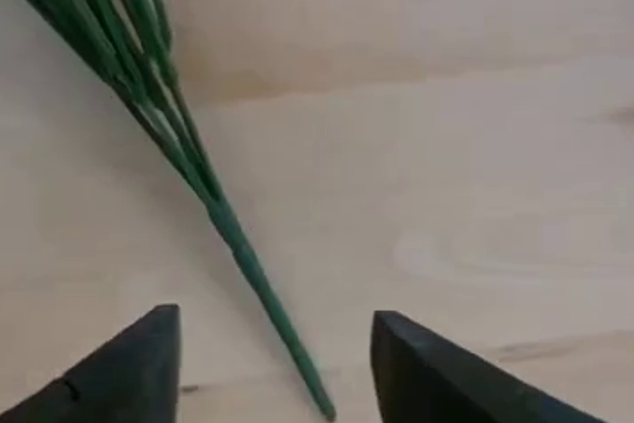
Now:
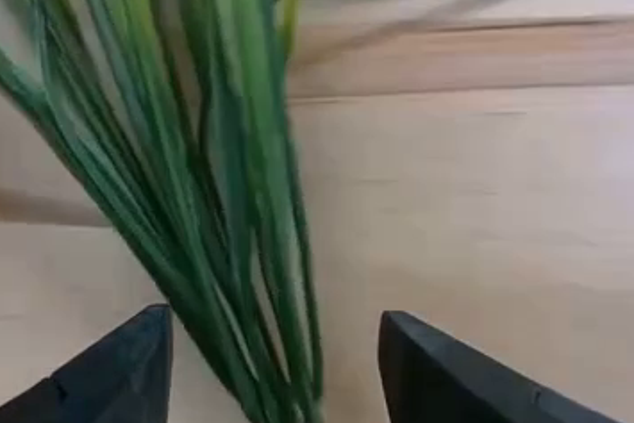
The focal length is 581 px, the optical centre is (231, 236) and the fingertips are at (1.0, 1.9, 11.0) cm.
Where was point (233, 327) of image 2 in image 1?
[87, 17]
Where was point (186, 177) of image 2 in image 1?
out of view
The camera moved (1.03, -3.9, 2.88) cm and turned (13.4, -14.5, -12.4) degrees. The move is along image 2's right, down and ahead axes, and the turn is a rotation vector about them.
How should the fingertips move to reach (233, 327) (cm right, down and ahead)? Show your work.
Same point in image 1: (87, 17)
Lens distortion: small
With the camera's turn undone = (87, 17) rotated by (-13.4, 14.5, 12.4) degrees = (272, 156)
Shift in y = 156 - 327 = -171 px
Pixels from centre = 156 - 236 = -80 px
Depth = (focal length * move down - pixels from centre * move ahead) / shift = (581 * (-3.9) - (-80) * 2.88) / (-171) = (-2265.9 - (-230.4)) / (-171) = -2035.5 / (-171) = 11.9 cm
Right of the camera = (x - centre x) * depth / focal length = (233 - 231) * 11.9 / 581 = 0.0 cm
Down from the camera = (y - centre y) * depth / focal length = (327 - 236) * 11.9 / 581 = 1.9 cm
Offset = (right, down, depth) - fingertips = (0.0, 1.9, 11.9) - (1.0, 1.9, 11.0) = (-1.0, 0.0, 0.9) cm
Would the fingertips close on that exact spot? maybe
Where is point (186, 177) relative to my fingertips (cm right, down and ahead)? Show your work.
Same point in image 1: out of view, so can't triangulate
Depth by eye ≈ 11.8 cm
Right of the camera = (x - centre x) * depth / focal length = (186 - 231) * 11.8 / 581 = -0.9 cm
Down from the camera = (y - centre y) * depth / focal length = (177 - 236) * 11.8 / 581 = -1.2 cm
Offset = (right, down, depth) - fingertips = (-0.9, -1.2, 11.8) - (1.0, 1.9, 11.0) = (-1.9, -3.1, 0.8) cm
Would the fingertips close on that exact spot? no
